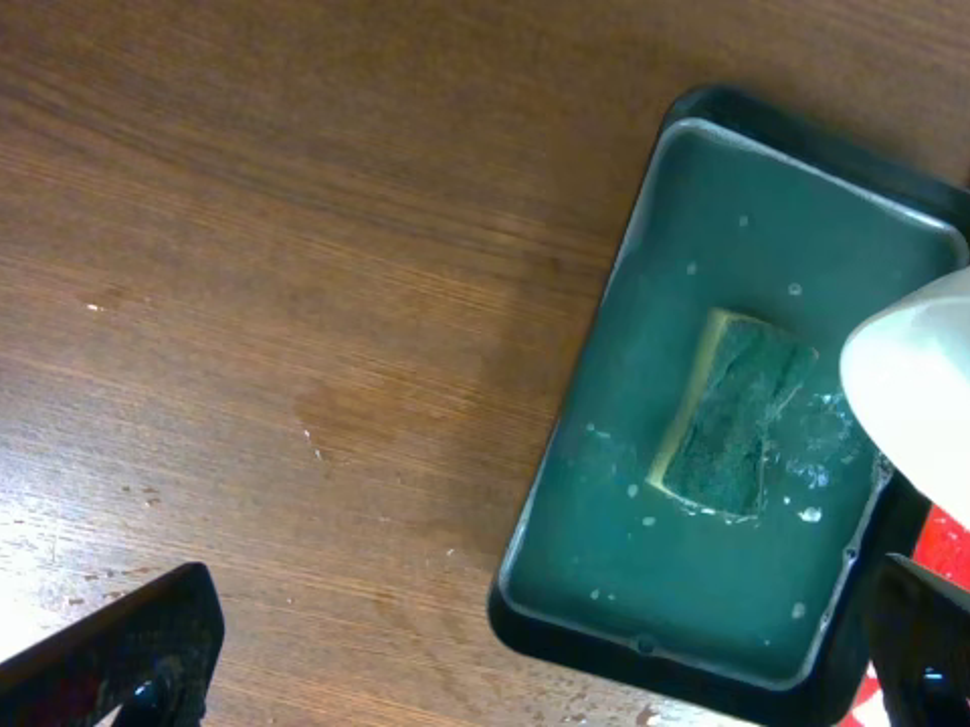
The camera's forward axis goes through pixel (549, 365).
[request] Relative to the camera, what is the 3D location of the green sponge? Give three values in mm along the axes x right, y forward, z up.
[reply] [104, 331, 1]
